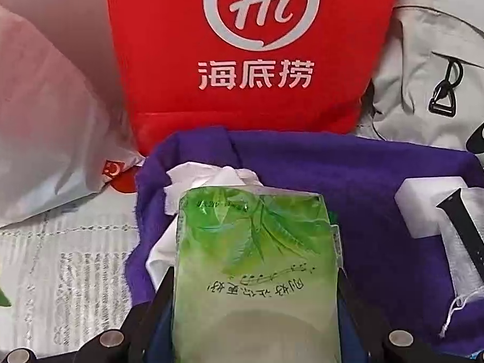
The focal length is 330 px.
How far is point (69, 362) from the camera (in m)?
0.07
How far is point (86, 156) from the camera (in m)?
0.25
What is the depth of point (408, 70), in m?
0.30
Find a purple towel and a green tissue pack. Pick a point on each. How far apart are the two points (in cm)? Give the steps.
Purple towel: at (398, 273), depth ~ 25.2 cm
Green tissue pack: at (256, 270), depth ~ 10.4 cm
Difference in the image plane ~ 12.8 cm
Depth difference = 25.2 - 10.4 = 14.8 cm
Total distance = sqrt(difference in the image plane**2 + depth difference**2) = sqrt(12.8**2 + 14.8**2) = 19.6 cm
